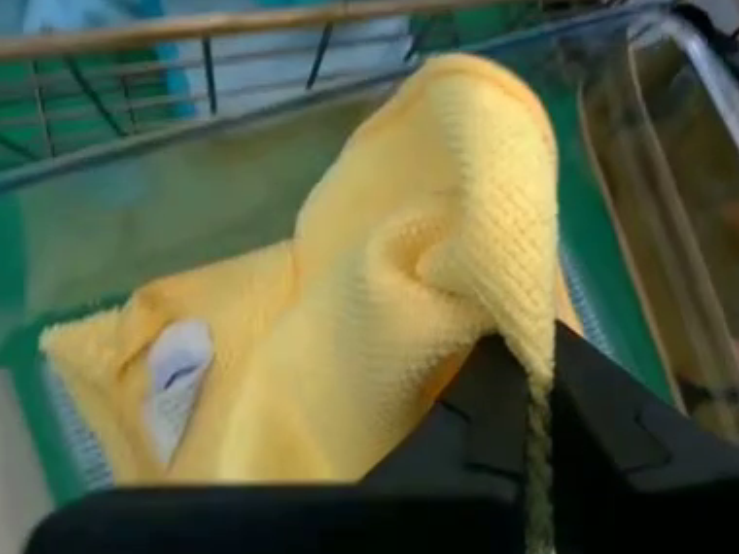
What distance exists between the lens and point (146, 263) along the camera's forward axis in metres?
0.245

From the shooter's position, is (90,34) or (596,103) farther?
(596,103)

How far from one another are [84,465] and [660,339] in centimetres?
23.3

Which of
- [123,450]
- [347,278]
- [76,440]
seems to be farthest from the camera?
[76,440]

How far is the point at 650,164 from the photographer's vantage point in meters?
0.271

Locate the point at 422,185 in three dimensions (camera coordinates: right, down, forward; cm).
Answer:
(1.0, -1.6, 11.2)

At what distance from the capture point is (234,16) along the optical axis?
0.133 m

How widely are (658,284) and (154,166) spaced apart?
8.71 inches

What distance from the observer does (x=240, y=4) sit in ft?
0.738

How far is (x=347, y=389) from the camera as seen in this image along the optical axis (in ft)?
0.391

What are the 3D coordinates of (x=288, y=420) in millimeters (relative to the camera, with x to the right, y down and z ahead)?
(-16, 29, 134)

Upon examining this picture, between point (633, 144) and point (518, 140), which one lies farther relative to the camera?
point (633, 144)

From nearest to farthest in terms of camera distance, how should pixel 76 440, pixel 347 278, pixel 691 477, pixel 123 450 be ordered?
pixel 691 477
pixel 347 278
pixel 123 450
pixel 76 440

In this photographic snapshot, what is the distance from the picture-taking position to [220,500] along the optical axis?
0.118 ft

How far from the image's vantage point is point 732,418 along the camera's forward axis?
0.269 m

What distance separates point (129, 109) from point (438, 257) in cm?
19.5

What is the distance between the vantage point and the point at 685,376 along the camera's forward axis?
27.0 cm

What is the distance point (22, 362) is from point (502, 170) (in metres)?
0.200

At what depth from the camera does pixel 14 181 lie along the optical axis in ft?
0.803

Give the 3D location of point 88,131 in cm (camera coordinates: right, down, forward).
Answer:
(-10.5, -5.6, 25.2)

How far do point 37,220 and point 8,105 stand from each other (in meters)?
0.046

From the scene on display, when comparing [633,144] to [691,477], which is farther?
[633,144]

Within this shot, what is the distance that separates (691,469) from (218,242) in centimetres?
21.6
